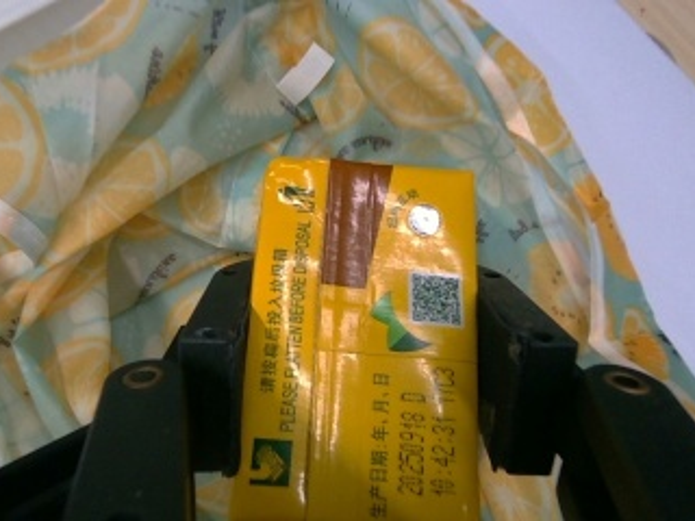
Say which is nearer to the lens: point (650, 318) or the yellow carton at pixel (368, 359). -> The yellow carton at pixel (368, 359) is the nearer one.
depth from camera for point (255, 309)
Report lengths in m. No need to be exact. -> Roughly 0.08 m from the viewpoint.
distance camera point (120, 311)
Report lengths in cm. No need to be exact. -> Point (120, 311) sits about 17 cm away.
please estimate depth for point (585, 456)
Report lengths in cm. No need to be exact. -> Close to 7 cm.
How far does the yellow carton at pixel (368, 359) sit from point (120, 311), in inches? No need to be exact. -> roughly 5 in
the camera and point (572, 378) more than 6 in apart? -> no
